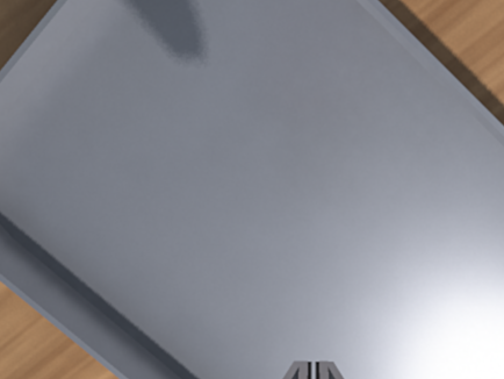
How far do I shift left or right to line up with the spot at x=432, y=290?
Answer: Right 5.5 cm
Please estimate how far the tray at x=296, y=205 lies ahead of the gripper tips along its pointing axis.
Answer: ~8.8 cm
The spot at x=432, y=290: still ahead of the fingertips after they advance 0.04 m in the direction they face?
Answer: Yes
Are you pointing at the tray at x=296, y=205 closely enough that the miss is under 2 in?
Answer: Yes
